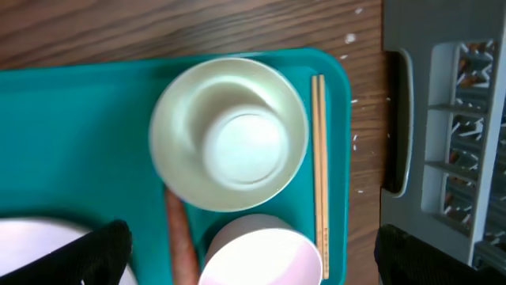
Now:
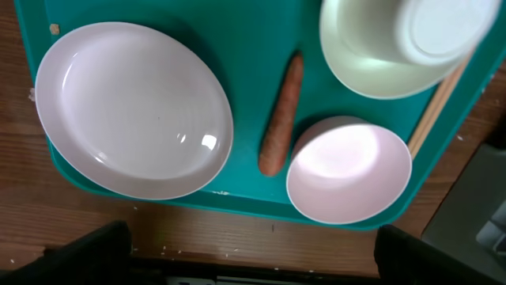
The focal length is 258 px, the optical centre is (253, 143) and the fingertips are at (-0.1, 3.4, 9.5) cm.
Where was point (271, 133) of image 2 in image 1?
[175, 263]
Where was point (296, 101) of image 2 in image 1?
[186, 225]
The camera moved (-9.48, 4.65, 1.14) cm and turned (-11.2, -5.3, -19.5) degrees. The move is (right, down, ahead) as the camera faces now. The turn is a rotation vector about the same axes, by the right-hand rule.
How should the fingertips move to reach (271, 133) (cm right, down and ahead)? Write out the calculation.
Same point in image 1: (175, 263)
Lens distortion: small
With the camera's turn undone = (175, 263) rotated by (11.2, 5.3, 19.5) degrees = (179, 179)
Disparity in x = 179 - 271 = -92 px
Pixels from centre = 179 - 253 = -74 px
Depth = (focal length * move right - pixels from centre * move ahead) / disparity = (258 * (-9.48) - (-74) * 1.14) / (-92) = (-2445.84 - (-84.36)) / (-92) = -2361.48 / (-92) = 25.7 cm
Right of the camera = (x - centre x) * depth / focal length = (271 - 253) * 25.7 / 258 = 1.8 cm
Down from the camera = (y - centre y) * depth / focal length = (133 - 143) * 25.7 / 258 = -1.0 cm
Offset = (right, down, depth) - fingertips = (1.8, -1.0, 25.7) - (-0.1, 3.4, 9.5) = (1.9, -4.4, 16.2) cm
Between the fingers? no
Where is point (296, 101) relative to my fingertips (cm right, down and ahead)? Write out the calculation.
Same point in image 1: (186, 225)
Lens distortion: small
With the camera's turn undone = (186, 225) rotated by (11.2, 5.3, 19.5) degrees = (198, 150)
Disparity in x = 198 - 296 = -98 px
Pixels from centre = 198 - 253 = -55 px
Depth = (focal length * move right - pixels from centre * move ahead) / disparity = (258 * (-9.48) - (-55) * 1.14) / (-98) = (-2445.84 - (-62.7)) / (-98) = -2383.14 / (-98) = 24.3 cm
Right of the camera = (x - centre x) * depth / focal length = (296 - 253) * 24.3 / 258 = 4.1 cm
Down from the camera = (y - centre y) * depth / focal length = (101 - 143) * 24.3 / 258 = -4.0 cm
Offset = (right, down, depth) - fingertips = (4.1, -4.0, 24.3) - (-0.1, 3.4, 9.5) = (4.2, -7.4, 14.8) cm
Between the fingers? no
